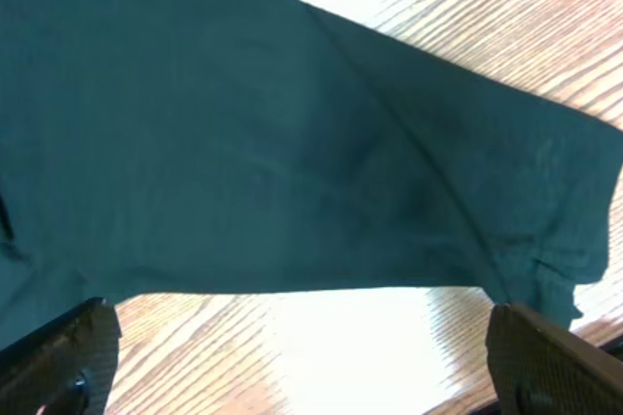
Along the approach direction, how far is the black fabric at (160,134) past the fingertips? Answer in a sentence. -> The approach depth from the fingertips to the black fabric at (160,134) is about 25.5 cm.
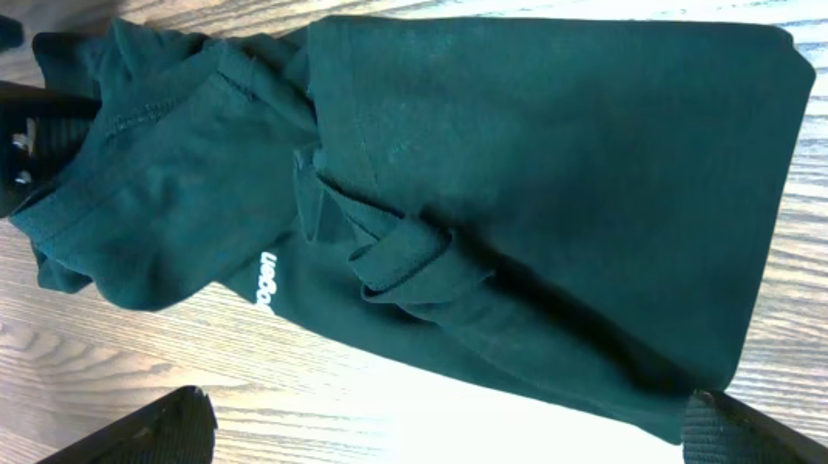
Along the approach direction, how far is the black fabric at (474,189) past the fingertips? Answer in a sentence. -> The approach depth from the fingertips to the black fabric at (474,189) is about 14.3 cm.
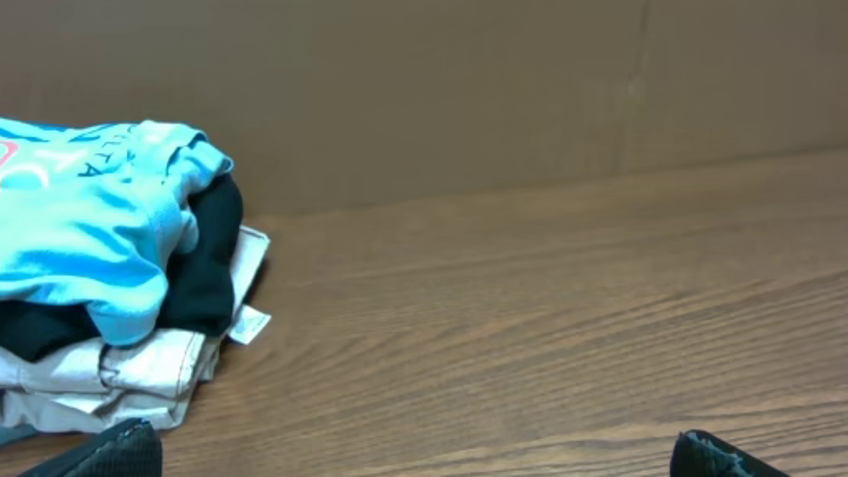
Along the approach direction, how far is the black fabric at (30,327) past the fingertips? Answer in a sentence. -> The approach depth from the fingertips to the black fabric at (30,327) is about 16.7 cm.
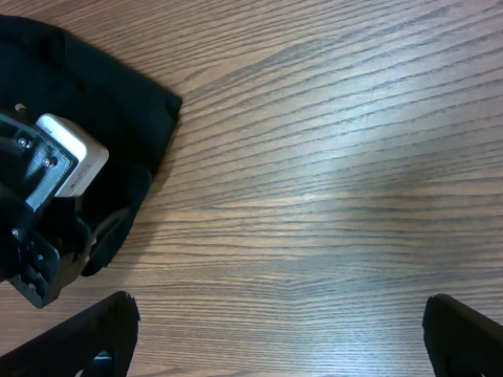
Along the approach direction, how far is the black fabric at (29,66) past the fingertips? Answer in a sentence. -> The approach depth from the fingertips to the black fabric at (29,66) is about 26.5 cm.
